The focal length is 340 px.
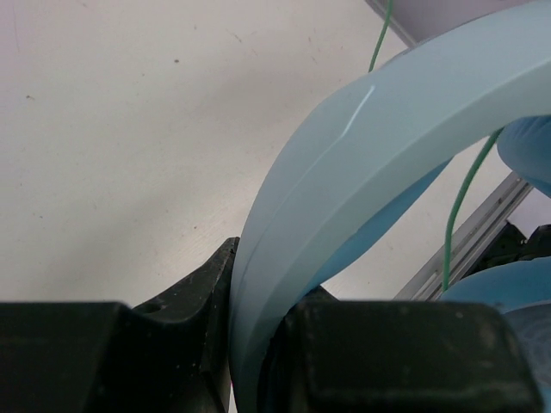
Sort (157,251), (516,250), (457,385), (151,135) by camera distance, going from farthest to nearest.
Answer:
(516,250) → (151,135) → (157,251) → (457,385)

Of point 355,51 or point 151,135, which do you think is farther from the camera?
point 355,51

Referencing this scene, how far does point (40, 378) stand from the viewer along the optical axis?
32 mm

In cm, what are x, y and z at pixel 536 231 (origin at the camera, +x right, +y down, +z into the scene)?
(35.4, 2.8, 44.2)

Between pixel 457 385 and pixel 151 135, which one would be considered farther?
pixel 151 135

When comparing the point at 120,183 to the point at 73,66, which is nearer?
the point at 120,183

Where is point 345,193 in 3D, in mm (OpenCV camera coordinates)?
(14, -3, 61)

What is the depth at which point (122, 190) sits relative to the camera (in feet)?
1.457

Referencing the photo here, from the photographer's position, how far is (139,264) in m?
0.423

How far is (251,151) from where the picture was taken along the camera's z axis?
50.2 centimetres

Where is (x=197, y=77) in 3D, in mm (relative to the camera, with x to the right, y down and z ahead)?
(-110, -202, 517)

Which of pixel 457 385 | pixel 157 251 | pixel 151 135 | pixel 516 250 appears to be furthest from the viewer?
pixel 516 250

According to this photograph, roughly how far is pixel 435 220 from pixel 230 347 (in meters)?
0.531

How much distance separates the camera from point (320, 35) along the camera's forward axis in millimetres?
597

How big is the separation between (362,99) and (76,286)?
43.1 centimetres

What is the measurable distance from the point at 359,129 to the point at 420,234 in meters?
0.514

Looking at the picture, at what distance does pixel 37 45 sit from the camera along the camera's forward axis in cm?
47.3

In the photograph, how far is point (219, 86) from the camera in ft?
1.709

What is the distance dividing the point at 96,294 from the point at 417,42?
2.388 ft

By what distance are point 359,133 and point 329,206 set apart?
0.050 ft

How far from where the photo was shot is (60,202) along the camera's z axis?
423 millimetres

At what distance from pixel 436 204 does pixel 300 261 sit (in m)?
0.552

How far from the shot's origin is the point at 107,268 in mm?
414
